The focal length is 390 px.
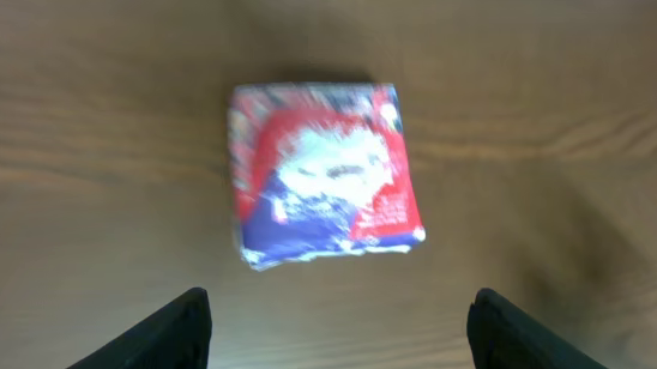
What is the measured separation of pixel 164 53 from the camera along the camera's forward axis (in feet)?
1.015

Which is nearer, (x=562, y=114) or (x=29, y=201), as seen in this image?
(x=29, y=201)

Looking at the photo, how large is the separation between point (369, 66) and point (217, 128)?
150 millimetres

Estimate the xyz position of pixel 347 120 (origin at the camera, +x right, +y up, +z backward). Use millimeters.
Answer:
(13, 46, -277)

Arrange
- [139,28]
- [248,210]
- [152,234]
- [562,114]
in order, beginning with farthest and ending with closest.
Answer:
[562,114] → [139,28] → [152,234] → [248,210]

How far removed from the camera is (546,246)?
1.235 feet

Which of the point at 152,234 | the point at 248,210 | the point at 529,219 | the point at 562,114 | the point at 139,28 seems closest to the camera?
the point at 248,210

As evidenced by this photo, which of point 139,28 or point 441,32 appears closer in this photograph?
point 139,28

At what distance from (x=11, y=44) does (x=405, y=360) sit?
382 mm

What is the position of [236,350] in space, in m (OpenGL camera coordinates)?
(-0.067, -0.121, -0.288)

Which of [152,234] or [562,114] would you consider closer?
[152,234]

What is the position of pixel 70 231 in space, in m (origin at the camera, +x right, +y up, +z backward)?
(-0.178, -0.033, -0.273)

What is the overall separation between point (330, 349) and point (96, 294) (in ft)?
0.565

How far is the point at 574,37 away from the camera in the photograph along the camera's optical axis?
1.444ft

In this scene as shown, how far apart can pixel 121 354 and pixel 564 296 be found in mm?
413

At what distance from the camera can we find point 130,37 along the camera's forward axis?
0.304 metres

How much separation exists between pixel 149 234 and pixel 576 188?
40.7 cm

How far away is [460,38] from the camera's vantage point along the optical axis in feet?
1.288

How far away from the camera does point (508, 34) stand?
1.351 feet

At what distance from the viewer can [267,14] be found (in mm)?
339

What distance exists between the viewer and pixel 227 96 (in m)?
0.317

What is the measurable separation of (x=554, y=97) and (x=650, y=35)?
0.671ft

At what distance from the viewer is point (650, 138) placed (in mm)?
445
